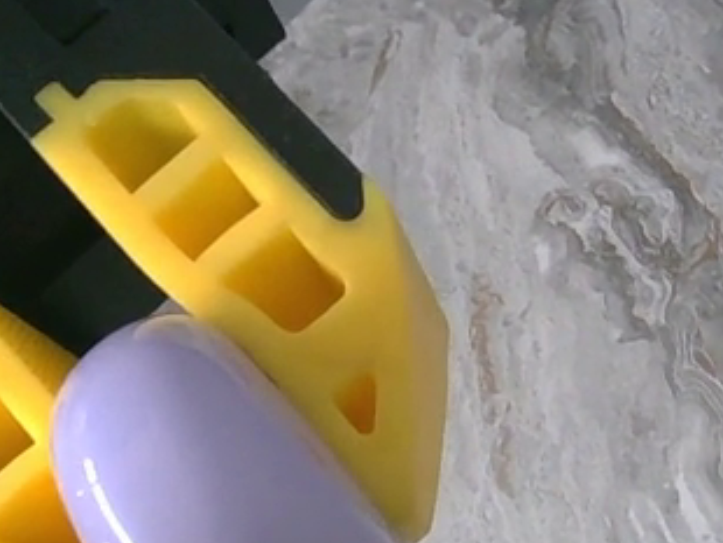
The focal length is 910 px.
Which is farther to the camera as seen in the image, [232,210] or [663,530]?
[663,530]

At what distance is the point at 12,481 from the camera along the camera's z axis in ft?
0.319

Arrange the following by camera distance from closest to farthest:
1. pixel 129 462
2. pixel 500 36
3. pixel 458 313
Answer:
pixel 129 462 < pixel 458 313 < pixel 500 36

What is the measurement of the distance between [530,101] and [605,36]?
0.179 ft

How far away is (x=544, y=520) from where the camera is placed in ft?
1.329

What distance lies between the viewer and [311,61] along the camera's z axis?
66.3cm

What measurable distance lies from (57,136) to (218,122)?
1.9 centimetres

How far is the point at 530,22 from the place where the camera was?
1.812ft

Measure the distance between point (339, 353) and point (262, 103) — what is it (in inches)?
1.19

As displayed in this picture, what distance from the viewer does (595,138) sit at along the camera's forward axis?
0.484 m

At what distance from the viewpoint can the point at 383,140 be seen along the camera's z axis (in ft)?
1.902

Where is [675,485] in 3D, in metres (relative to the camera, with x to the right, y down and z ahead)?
(0.134, 0.091, 0.378)

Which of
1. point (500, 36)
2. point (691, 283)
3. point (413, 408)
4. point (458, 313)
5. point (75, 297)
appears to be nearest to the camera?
point (413, 408)

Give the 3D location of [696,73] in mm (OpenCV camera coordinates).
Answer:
(173, -102, 466)

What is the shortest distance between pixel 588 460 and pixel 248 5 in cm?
31.2

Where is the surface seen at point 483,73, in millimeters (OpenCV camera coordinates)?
(75, -120, 555)

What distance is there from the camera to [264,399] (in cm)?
8.4

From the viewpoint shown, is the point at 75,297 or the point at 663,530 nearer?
the point at 75,297

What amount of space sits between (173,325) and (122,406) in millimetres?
11

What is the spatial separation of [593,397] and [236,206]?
0.339m

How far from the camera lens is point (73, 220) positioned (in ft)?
0.458

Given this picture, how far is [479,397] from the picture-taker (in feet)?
1.492

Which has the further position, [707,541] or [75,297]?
[707,541]
